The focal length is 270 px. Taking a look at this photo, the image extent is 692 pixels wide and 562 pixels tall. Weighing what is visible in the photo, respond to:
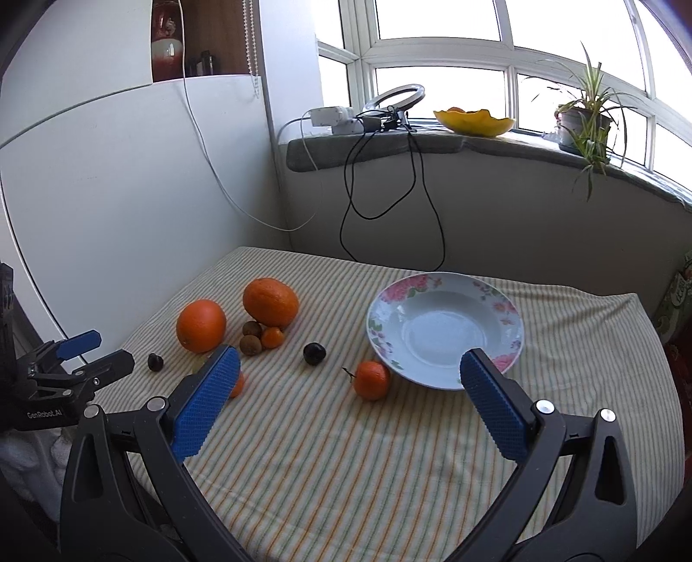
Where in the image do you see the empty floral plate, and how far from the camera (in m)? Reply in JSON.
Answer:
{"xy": [446, 283], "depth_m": 0.337}

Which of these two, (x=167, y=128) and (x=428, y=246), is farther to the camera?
(x=428, y=246)

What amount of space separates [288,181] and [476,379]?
2.204ft

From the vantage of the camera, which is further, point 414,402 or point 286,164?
point 286,164

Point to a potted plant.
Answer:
(584, 126)

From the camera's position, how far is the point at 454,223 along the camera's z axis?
0.552m

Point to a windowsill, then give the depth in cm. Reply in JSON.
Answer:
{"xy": [433, 143], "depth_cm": 47.7}

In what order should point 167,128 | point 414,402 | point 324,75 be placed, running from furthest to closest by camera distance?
point 324,75
point 167,128
point 414,402

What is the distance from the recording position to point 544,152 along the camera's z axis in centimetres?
38.5

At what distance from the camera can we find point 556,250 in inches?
18.46

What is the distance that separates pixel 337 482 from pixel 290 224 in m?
0.661

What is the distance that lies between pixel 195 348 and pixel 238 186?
0.405 m

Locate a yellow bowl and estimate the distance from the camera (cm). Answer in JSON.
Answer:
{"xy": [474, 121], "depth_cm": 43.1}

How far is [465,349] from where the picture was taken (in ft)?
0.870

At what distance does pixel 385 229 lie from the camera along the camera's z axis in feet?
2.054

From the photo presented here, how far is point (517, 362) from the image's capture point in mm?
240

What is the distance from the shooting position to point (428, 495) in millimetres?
148

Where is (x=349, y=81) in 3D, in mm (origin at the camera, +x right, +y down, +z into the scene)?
(6, -930, 1041)

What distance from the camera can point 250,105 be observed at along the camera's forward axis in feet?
1.704

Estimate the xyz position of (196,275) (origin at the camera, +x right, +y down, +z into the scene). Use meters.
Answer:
(-0.310, 0.002, 0.484)

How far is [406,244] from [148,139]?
1.955ft
